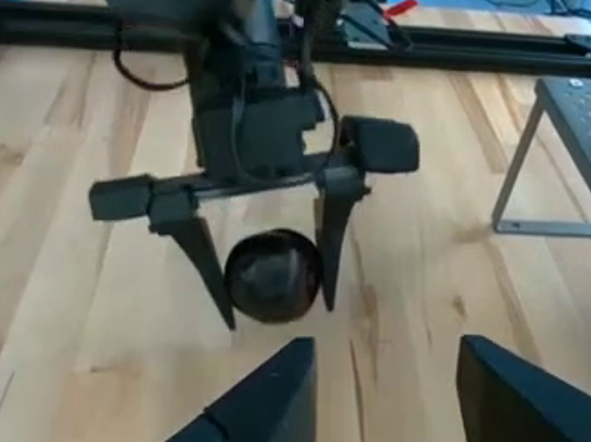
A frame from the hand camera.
the dark ball at pixel column 271, row 262_width - 0.054 m.
